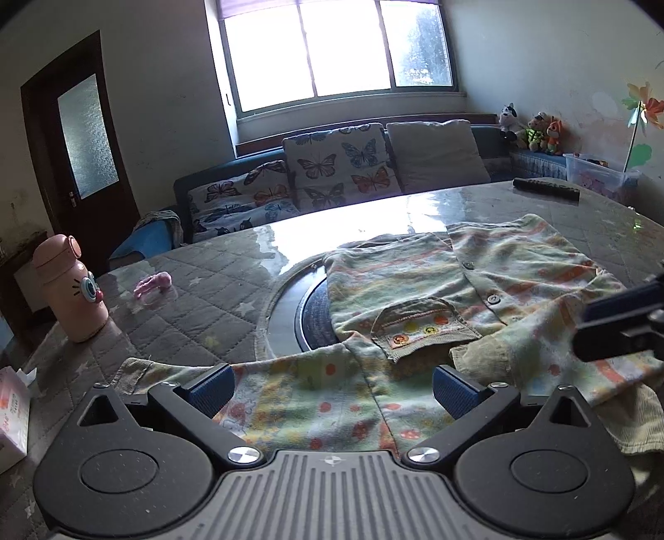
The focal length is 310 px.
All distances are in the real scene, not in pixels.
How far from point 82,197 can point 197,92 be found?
135.9cm

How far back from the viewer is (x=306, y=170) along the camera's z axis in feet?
5.418

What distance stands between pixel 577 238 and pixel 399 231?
0.280 meters

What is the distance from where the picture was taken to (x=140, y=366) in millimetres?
257

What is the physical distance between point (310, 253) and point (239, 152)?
72.02 inches

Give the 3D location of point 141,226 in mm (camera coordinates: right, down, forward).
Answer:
(-1052, -356, 1416)

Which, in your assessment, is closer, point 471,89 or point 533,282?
point 533,282

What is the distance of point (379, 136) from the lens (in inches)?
64.50

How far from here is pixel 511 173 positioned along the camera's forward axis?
176.4cm

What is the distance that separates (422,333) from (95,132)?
274.8cm

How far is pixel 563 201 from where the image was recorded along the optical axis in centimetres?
48.1

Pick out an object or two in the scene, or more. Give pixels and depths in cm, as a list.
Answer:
- small printed shirt (477, 266): 32.6 cm

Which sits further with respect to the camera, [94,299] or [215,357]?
[94,299]

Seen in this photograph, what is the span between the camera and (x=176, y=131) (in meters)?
1.581

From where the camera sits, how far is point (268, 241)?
1.641 feet

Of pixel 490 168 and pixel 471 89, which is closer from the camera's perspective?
pixel 490 168

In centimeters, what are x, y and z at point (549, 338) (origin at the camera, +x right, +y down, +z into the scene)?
(16.4, 3.6, 19.2)

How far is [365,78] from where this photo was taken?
2.241 meters
